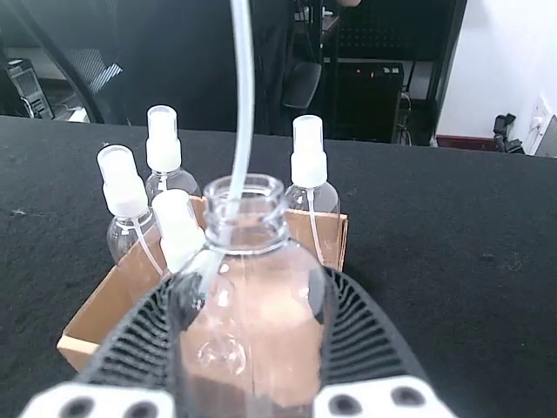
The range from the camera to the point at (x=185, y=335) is 10 cm.
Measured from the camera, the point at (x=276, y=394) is 11 cm away.
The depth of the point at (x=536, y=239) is 32 cm.
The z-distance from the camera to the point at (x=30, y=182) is 44 cm.
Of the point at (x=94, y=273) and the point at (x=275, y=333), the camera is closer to the point at (x=275, y=333).
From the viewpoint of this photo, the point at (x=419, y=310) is 29 cm away.
